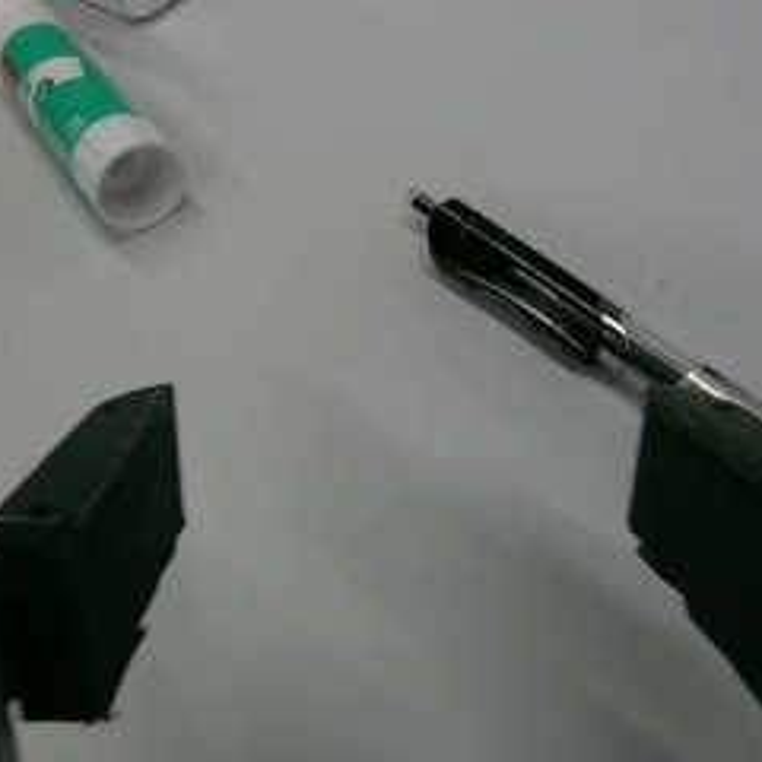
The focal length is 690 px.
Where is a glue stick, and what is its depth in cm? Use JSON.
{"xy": [115, 150], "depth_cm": 16.6}
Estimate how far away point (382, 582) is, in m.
0.128
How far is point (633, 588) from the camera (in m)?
0.122
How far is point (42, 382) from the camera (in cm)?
16.2
